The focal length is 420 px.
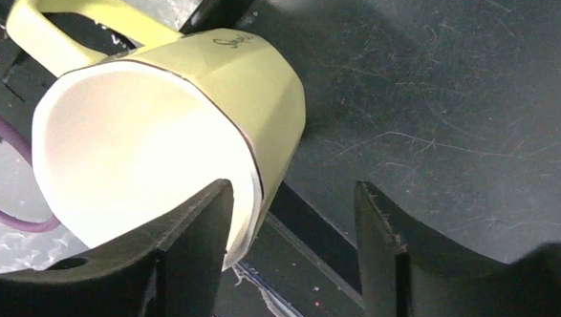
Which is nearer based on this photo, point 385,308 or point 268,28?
point 385,308

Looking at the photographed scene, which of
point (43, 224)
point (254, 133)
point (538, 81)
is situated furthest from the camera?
point (43, 224)

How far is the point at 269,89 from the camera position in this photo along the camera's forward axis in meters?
0.161

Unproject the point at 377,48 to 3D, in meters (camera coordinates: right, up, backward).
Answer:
(0.051, 0.058, -0.211)

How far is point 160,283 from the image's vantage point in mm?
80

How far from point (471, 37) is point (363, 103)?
0.064m

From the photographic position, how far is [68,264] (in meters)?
0.078

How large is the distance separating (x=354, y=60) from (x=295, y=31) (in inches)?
1.37

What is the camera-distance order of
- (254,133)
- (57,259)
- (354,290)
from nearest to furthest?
(254,133), (354,290), (57,259)

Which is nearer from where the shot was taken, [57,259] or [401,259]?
[401,259]

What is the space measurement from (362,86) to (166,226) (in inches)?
5.99

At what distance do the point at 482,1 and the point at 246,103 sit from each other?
133 millimetres

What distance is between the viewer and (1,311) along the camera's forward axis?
1.78 inches

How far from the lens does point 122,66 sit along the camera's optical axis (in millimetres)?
126

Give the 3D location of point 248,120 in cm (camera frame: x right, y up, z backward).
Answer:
(-1.0, 1.2, -13.1)

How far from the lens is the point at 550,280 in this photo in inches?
1.25

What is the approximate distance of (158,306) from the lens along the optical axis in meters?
0.078

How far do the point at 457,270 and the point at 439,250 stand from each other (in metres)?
0.014

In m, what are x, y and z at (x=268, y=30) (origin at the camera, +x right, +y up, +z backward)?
(-0.007, 0.069, -0.222)

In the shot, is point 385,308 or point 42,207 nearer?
point 385,308

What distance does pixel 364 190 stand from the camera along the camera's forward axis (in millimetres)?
125

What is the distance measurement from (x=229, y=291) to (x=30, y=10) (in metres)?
0.225

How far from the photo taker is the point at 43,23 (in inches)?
5.52
